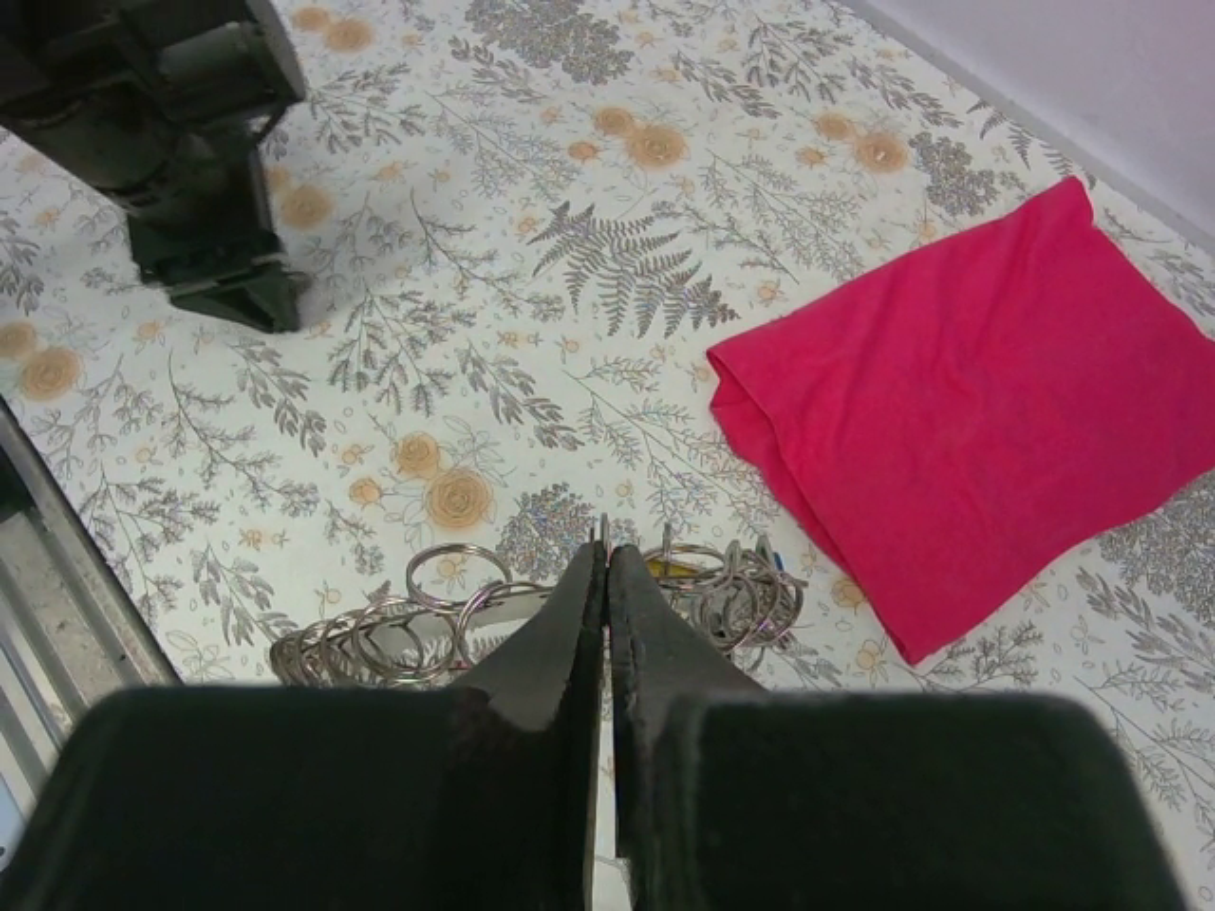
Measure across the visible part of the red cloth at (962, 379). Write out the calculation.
Actual size ≈ 21.7 cm
Edges: (886, 264), (1072, 546)
Apparent size = √((1072 - 886)² + (546 - 264)²) = 338 px
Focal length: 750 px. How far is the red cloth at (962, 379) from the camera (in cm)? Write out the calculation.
Depth = focal length · actual size / apparent size = 750 · 21.7 / 338 = 48.2 cm
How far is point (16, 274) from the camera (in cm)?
51.5
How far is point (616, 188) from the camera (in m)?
0.548
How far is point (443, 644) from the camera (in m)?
0.426
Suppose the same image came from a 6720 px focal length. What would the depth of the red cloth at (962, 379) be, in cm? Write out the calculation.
Depth = focal length · actual size / apparent size = 6720 · 21.7 / 338 = 431.4 cm
